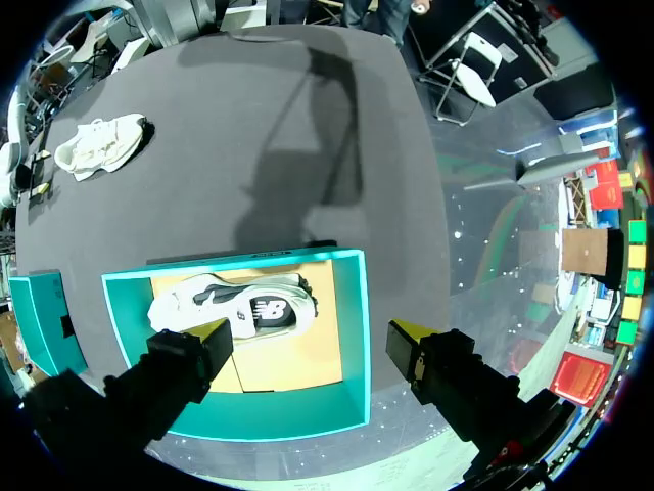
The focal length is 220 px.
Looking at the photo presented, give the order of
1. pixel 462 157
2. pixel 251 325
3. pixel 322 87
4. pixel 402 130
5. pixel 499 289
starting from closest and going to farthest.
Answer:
pixel 251 325, pixel 322 87, pixel 402 130, pixel 462 157, pixel 499 289

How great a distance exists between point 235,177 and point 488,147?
2.242 metres

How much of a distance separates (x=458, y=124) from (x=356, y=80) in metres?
1.603

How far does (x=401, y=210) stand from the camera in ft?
1.365

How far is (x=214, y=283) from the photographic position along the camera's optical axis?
0.317 metres

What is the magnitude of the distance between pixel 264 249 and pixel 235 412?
0.323 metres

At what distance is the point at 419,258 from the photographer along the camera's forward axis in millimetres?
427

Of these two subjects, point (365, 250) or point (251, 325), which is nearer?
point (251, 325)

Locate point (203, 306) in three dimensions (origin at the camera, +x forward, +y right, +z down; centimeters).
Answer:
(26.9, -16.5, 8.8)

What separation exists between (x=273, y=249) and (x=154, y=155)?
1.064ft

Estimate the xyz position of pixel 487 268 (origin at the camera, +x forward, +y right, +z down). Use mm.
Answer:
(1455, 1465, 208)

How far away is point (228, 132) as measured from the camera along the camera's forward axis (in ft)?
1.150

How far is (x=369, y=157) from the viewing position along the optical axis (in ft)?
1.319

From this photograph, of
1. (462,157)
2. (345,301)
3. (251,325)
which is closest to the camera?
(251,325)

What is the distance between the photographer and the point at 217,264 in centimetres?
23.0

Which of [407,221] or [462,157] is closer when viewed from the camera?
[407,221]

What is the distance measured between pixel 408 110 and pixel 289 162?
1.060 ft

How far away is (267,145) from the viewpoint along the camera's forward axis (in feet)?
1.199

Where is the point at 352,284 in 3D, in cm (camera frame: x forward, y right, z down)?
(29.2, 4.5, 5.5)

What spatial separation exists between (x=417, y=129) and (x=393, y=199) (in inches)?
7.95

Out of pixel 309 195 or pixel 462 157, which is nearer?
pixel 309 195

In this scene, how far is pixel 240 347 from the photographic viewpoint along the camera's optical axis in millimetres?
283

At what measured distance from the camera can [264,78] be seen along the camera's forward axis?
0.357 metres
